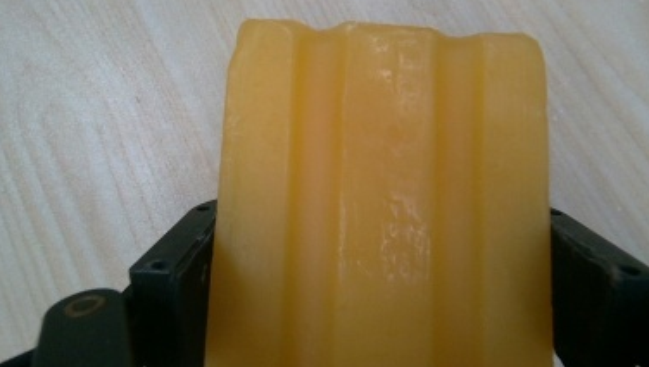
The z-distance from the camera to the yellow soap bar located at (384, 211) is 7 cm.
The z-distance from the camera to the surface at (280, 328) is 7 cm.
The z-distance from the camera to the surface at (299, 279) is 7 cm.
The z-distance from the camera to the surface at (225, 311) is 7 cm.
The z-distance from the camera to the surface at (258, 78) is 8 cm.
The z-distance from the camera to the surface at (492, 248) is 7 cm.
